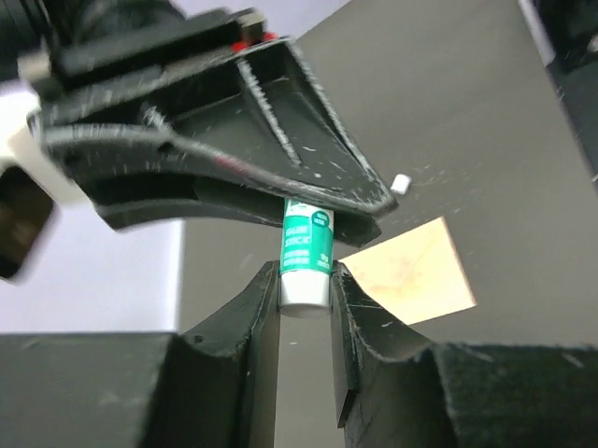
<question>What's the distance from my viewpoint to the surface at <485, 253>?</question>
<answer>~40.6 cm</answer>
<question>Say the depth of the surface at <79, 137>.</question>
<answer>~11.7 cm</answer>
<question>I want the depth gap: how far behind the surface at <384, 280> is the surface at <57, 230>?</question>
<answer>~16.4 cm</answer>
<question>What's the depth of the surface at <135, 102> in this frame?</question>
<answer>~12.7 cm</answer>
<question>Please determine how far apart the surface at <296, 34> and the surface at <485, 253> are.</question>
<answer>~59.5 cm</answer>
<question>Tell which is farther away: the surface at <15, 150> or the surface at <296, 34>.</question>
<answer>The surface at <296, 34></answer>
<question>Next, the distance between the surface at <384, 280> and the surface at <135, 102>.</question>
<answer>~40.0 cm</answer>
